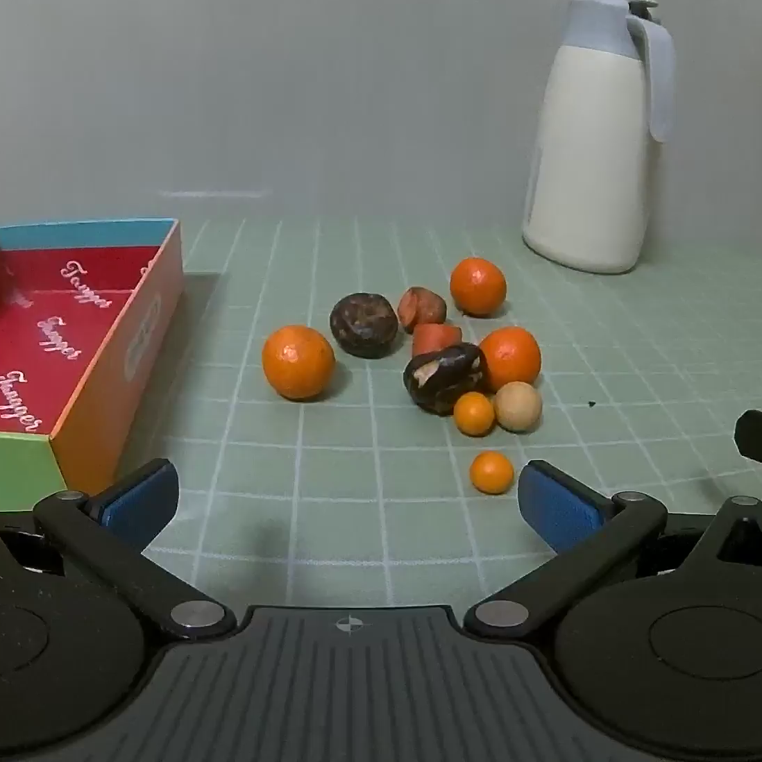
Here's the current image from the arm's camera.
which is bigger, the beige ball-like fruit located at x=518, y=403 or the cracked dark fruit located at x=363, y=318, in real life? The cracked dark fruit
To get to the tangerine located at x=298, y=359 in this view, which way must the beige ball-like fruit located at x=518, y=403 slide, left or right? Left
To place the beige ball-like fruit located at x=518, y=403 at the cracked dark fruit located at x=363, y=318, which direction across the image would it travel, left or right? Left
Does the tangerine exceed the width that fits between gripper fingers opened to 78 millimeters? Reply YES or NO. NO
